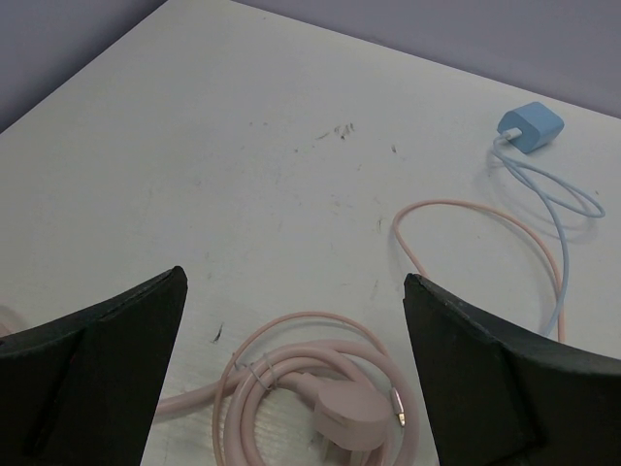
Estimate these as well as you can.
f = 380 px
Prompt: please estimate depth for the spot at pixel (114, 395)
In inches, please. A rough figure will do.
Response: 4

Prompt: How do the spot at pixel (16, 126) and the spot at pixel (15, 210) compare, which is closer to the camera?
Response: spot at pixel (15, 210)

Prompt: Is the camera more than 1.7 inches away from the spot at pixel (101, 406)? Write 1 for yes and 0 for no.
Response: 1

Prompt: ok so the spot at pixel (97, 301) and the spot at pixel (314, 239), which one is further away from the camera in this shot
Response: spot at pixel (314, 239)

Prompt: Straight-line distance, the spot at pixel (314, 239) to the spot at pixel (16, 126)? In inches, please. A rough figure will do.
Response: 10

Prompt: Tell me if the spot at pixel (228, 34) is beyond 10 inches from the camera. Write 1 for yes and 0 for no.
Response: 1

